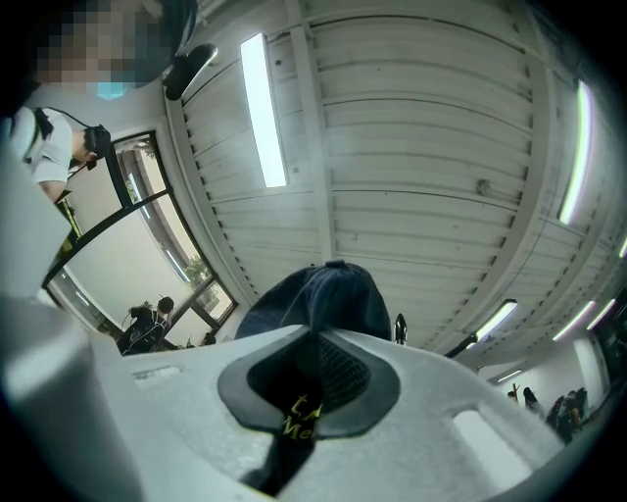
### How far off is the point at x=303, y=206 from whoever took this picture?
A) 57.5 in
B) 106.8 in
A) 57.5 in

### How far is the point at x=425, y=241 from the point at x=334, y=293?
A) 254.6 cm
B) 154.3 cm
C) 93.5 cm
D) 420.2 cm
B) 154.3 cm

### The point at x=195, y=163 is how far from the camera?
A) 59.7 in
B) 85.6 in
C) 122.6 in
A) 59.7 in

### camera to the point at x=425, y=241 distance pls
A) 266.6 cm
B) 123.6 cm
B) 123.6 cm

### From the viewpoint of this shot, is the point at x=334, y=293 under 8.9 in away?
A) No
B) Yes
B) Yes

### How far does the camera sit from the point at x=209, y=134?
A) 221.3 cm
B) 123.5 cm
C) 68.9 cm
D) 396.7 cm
B) 123.5 cm

